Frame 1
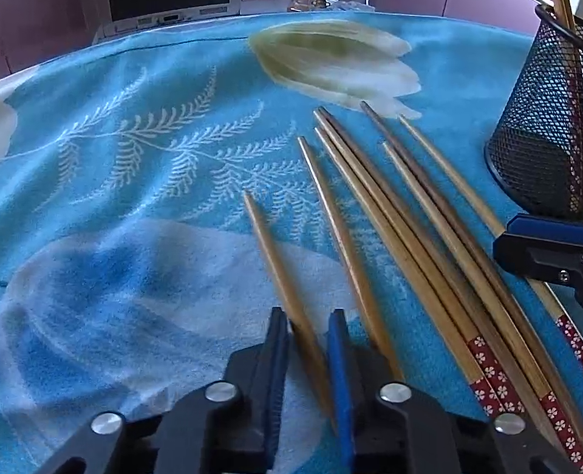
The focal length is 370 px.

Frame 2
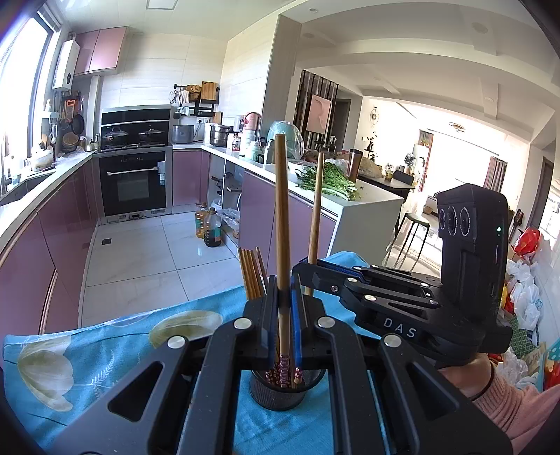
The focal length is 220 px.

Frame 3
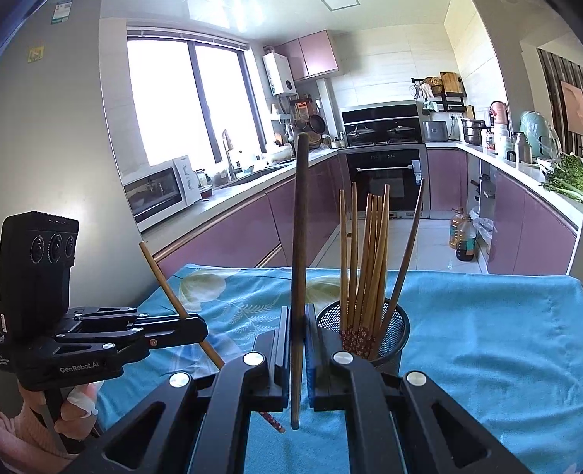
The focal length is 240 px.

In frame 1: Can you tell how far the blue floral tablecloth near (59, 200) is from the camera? About 0.165 m.
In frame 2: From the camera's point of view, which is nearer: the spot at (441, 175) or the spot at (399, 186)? The spot at (399, 186).
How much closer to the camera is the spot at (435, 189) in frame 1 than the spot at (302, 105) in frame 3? 2.389 m.
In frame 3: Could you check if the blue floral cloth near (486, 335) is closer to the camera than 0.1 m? No.
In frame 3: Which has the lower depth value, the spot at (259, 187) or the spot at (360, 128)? The spot at (259, 187).
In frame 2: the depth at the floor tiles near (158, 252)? About 1.612 m.
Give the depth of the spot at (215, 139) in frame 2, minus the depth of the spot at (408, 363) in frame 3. 1.736 m.
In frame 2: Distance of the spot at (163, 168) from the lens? About 1.967 m.
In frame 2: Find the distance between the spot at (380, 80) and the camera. About 3.023 m.
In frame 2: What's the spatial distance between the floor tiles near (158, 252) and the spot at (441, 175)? About 6.096 m.
